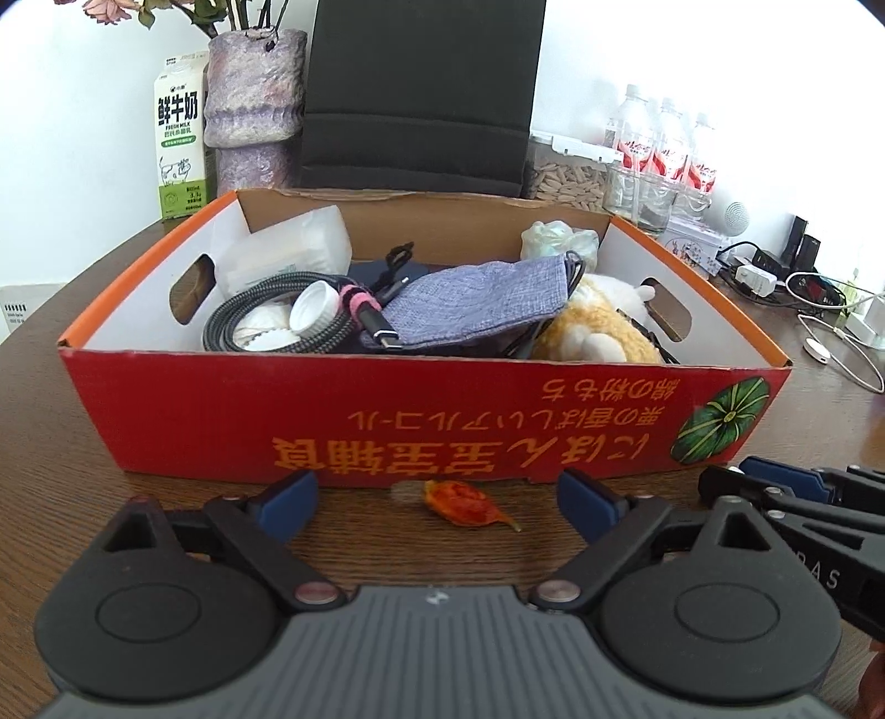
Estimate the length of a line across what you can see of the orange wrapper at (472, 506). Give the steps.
True size: about 1.6 cm
Endpoints: (469, 527), (475, 487)
Apparent size = sqrt((475 - 469)^2 + (527 - 487)^2) = 40 px
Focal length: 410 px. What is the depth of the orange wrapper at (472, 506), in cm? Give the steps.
Distance from the camera = focal length * true size / apparent size = 410 * 1.6 / 40 = 16.4 cm
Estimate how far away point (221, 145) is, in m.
0.39
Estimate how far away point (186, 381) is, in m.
0.12
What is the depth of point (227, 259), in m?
0.25
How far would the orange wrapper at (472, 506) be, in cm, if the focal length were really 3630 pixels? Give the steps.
Distance from the camera = focal length * true size / apparent size = 3630 * 1.6 / 40 = 145.2 cm
